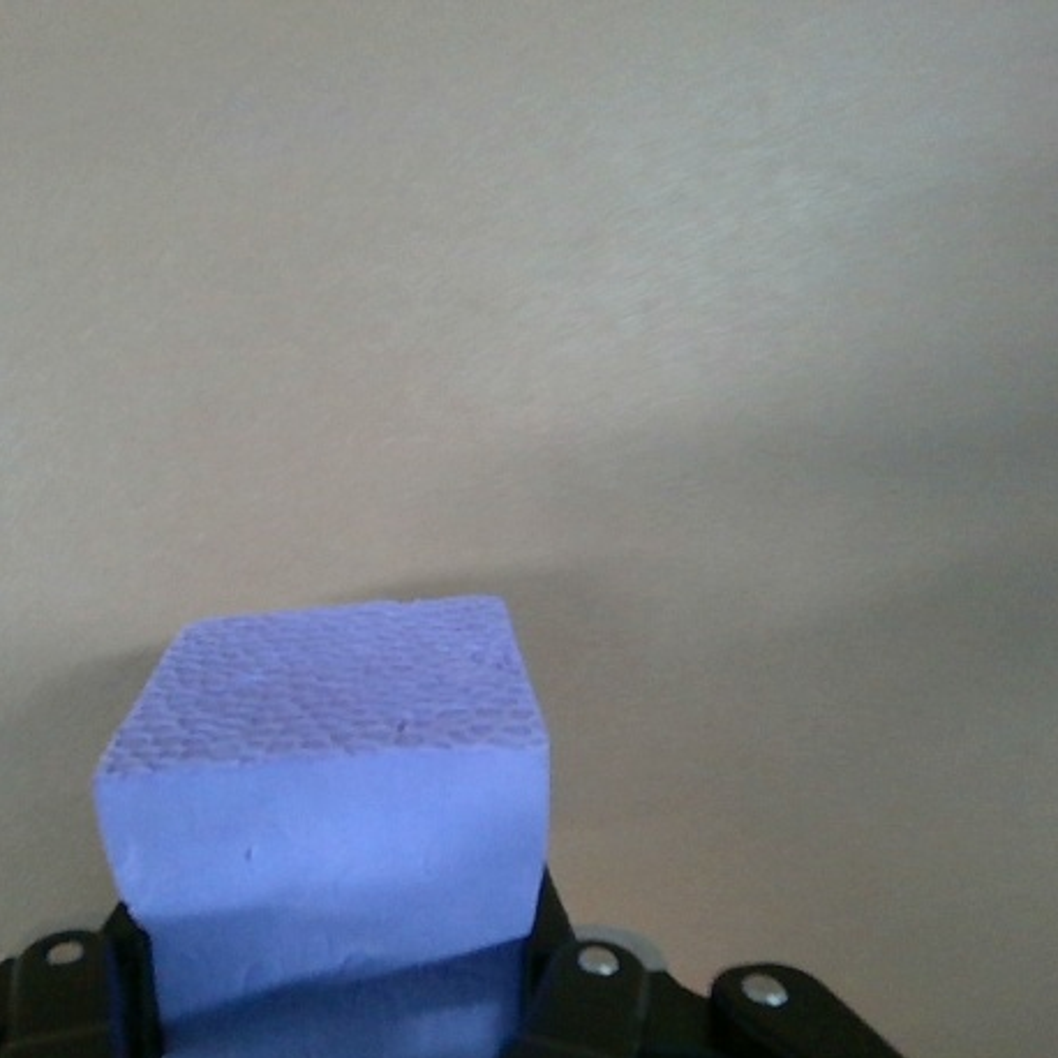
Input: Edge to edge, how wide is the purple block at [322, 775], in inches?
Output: 2.3 in, roughly.
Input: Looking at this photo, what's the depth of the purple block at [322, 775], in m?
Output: It's 0.115 m away.
